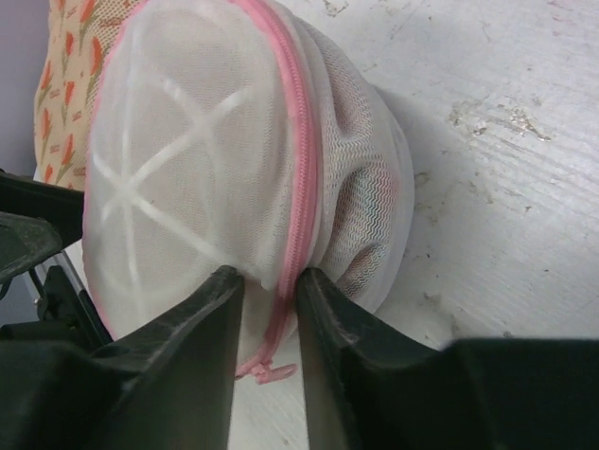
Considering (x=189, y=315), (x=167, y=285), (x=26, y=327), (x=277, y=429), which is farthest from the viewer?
(x=26, y=327)

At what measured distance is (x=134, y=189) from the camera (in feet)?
0.500

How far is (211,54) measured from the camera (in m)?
0.132

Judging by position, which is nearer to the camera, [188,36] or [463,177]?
[188,36]

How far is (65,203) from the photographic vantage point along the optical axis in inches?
9.62

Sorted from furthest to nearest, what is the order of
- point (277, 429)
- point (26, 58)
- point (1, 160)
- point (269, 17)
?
point (1, 160), point (26, 58), point (277, 429), point (269, 17)

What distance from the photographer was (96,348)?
37.4 centimetres

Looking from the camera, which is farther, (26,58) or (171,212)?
(26,58)

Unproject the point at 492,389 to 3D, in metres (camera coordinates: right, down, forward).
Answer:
(0.015, 0.013, 0.032)

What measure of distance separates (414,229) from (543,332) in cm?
6.5

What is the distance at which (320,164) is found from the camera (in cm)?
12.7

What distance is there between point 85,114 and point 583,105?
0.323 metres

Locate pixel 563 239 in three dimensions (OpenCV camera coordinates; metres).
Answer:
(0.100, 0.005, 0.159)

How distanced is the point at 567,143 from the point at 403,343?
12.7 centimetres

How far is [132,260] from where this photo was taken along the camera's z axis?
0.157m

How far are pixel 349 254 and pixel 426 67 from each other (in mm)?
111

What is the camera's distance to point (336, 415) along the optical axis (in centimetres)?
6.8

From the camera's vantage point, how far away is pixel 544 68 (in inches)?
6.56

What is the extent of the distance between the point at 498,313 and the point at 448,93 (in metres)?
0.099

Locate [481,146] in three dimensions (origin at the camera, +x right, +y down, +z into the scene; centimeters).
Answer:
(7.8, -3.4, 18.0)

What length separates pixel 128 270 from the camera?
16.0 cm

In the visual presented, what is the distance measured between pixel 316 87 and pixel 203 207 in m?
0.053

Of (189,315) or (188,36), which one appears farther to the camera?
(188,36)
